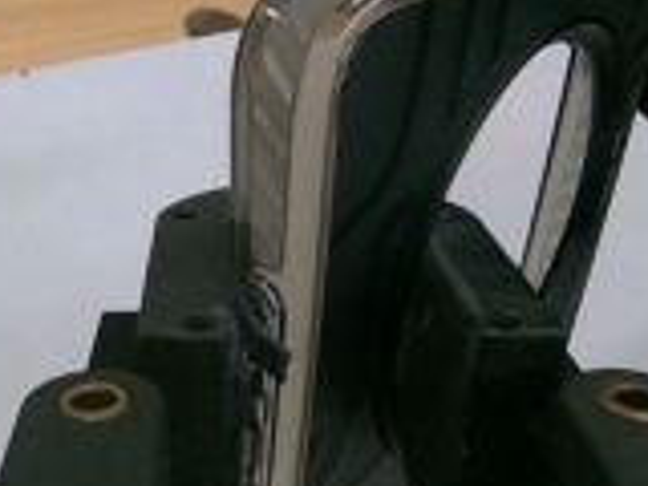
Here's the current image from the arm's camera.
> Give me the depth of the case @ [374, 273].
0.087 metres
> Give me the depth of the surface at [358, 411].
0.093 metres
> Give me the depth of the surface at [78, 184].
0.369 metres
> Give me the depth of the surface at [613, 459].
0.068 metres
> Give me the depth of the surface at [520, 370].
0.080 metres
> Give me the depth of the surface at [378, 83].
0.076 metres
